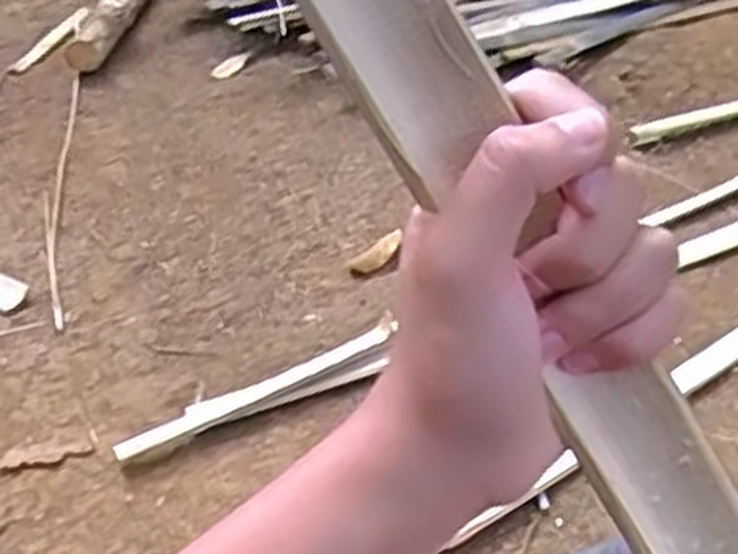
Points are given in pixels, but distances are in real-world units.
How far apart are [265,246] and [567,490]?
0.500m

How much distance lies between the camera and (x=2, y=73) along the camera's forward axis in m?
1.649

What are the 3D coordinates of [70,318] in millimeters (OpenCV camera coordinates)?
(-333, 46, 1140)

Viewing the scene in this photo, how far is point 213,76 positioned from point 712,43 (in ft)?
2.653

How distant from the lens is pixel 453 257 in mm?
280

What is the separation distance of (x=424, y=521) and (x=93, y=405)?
2.653ft

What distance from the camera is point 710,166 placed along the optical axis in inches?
54.90

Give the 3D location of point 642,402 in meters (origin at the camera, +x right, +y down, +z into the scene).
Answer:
(0.087, 0.040, 0.331)

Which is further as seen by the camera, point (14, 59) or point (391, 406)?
point (14, 59)

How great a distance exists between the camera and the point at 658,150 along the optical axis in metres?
1.431

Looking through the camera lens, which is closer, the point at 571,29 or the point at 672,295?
the point at 672,295

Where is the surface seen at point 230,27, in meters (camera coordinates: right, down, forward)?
(-0.232, -0.417, 1.692)

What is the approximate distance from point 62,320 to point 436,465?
914 millimetres

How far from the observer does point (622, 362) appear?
31.7 centimetres

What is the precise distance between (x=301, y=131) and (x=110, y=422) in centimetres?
57.8

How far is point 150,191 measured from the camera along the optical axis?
1372 mm

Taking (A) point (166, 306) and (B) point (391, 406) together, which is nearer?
(B) point (391, 406)

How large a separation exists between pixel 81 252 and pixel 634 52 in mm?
923

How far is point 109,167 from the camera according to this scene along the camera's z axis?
4.651 ft

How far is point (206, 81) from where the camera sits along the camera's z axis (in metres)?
1.639

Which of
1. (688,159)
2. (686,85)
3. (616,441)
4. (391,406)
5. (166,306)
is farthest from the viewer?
(686,85)

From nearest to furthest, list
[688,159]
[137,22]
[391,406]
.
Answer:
[391,406]
[688,159]
[137,22]

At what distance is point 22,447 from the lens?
100.8cm
